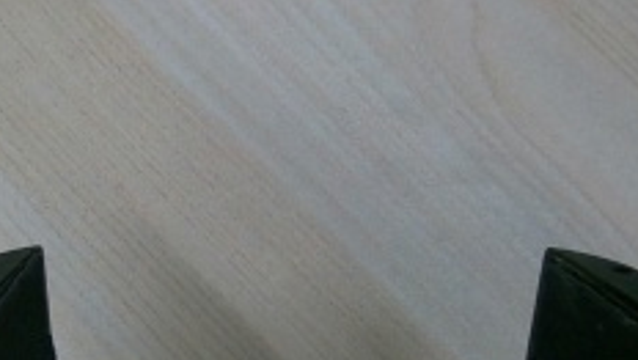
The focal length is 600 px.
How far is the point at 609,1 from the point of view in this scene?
15.7cm

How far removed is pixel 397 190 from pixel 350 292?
0.083 ft

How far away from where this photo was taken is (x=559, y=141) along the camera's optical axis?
5.75 inches

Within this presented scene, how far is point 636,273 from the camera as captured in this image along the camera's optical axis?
8.6 cm

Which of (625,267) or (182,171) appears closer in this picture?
(625,267)

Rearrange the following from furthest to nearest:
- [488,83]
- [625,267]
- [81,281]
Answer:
[488,83] > [81,281] > [625,267]

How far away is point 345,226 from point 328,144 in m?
0.019

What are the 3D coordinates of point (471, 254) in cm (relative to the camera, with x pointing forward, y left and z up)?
(13.7, -3.3, -1.7)

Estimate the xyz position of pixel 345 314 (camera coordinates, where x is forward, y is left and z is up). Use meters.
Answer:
(0.130, -0.005, -0.029)

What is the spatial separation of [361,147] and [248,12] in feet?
0.138

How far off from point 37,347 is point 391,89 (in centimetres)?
9.7

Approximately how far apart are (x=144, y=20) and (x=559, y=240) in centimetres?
10.8

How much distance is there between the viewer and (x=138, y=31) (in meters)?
0.141

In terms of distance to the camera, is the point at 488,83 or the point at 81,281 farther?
the point at 488,83

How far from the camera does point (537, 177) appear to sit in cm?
14.3

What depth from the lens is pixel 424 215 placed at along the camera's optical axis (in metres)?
0.138

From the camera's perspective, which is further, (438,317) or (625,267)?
(438,317)

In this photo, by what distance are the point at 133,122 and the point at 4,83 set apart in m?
0.032

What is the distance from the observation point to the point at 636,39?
0.508 feet

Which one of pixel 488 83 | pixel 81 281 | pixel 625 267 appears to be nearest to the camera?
pixel 625 267

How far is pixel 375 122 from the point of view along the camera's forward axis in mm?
142

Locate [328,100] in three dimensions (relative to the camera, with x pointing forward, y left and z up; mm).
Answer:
(142, -2, 18)

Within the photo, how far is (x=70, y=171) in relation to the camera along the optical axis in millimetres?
131
